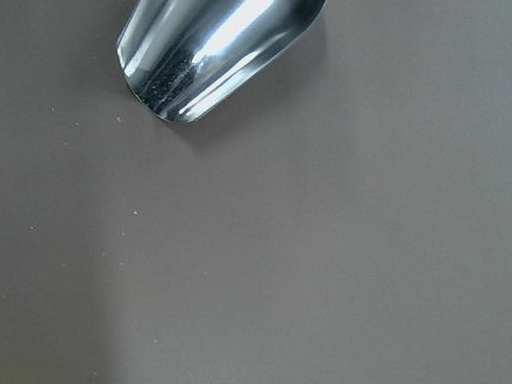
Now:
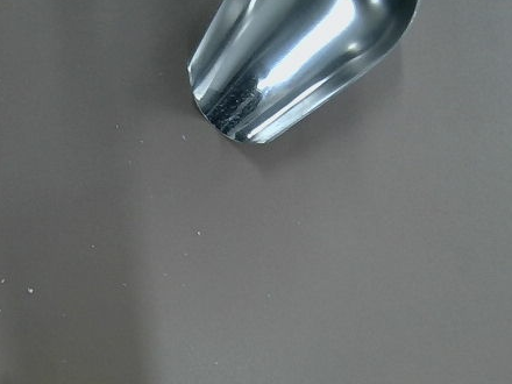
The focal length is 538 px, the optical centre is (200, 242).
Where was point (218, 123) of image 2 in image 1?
[150, 104]
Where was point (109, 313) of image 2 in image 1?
[49, 293]
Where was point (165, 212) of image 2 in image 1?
[102, 192]
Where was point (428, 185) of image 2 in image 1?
[356, 161]
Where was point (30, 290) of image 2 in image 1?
out of view
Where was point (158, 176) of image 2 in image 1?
[94, 157]
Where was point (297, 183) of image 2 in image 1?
[230, 161]
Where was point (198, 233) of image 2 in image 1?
[135, 212]
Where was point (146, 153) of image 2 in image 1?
[81, 134]
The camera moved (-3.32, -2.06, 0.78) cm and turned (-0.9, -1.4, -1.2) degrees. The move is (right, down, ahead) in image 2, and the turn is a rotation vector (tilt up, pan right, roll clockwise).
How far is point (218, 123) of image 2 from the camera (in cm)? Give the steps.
Match in image 1: (150, 104)
Lens distortion: small
Without the rotation = (150, 104) rotated by (0.9, 1.4, 1.2) degrees = (166, 94)
Parallax in x = 166 - 218 = -52 px
Pixels from centre = 166 - 200 = -34 px
Depth = (focal length · move right - pixels from centre · move ahead) / parallax = (538 · (-3.32) - (-34) · 0.78) / (-52) = (-1786.16 - (-26.52)) / (-52) = -1759.64 / (-52) = 33.8 cm
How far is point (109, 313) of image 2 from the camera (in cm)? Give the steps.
Match in image 1: (49, 293)
Lens distortion: small
Without the rotation = (49, 293) rotated by (0.9, 1.4, 1.2) degrees = (62, 281)
Parallax in x = 62 - 109 = -47 px
Pixels from centre = 62 - 200 = -138 px
Depth = (focal length · move right - pixels from centre · move ahead) / parallax = (538 · (-3.32) - (-138) · 0.78) / (-47) = (-1786.16 - (-107.64)) / (-47) = -1678.52 / (-47) = 35.7 cm
